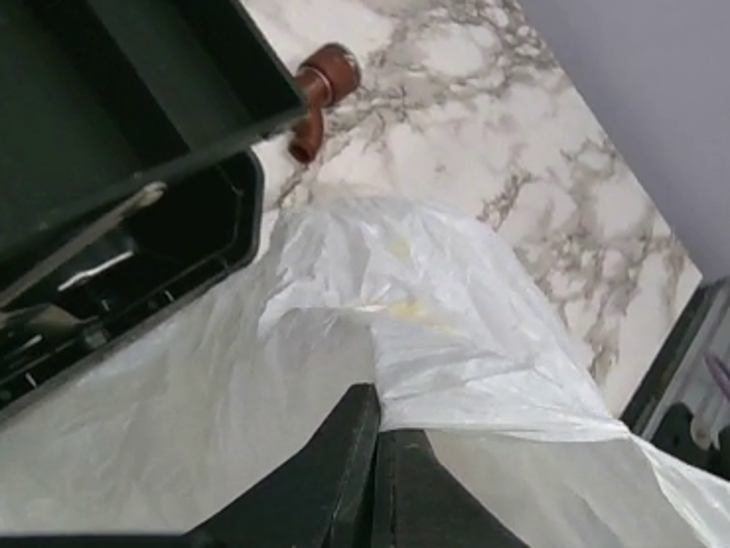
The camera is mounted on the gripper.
> Which of these is closer to the viewer: point (275,541) or point (10,101)? Tell me briefly.
It's point (275,541).
> Is point (543,2) further away from the camera than point (162,125)? Write 1 for yes and 0 for no.
1
> Quick one: depth of point (675,430)? [cm] Tell me briefly.
It's 66.5 centimetres away.
> I need to know if point (452,26) is closer than 36 centimetres to the camera. Write 1 for yes and 0 for no.
0
> how far point (549,26) from point (675,430)
[cm] Tell me briefly.
They're about 42.8 centimetres apart.
> What's the depth of point (549,26) in this frame? [cm] Tell me briefly.
The camera is 80.5 centimetres from point (549,26).
